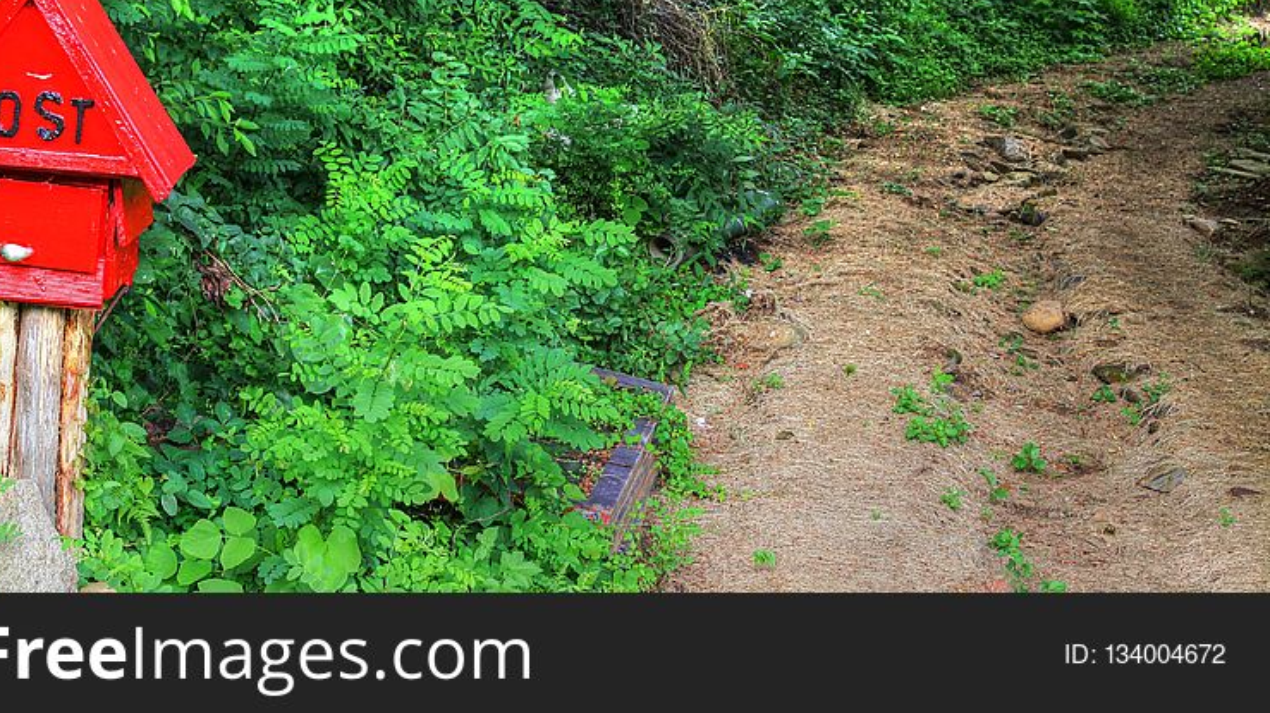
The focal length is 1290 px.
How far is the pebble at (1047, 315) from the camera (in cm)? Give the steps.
Edges: (1021, 317), (1068, 317)
Real size ≈ 25.0 cm
Apparent size = 1068 − 1021 = 47 px
Depth = focal length × real size ÷ apparent size = 1290 × 25.0 ÷ 47 = 686.2 cm
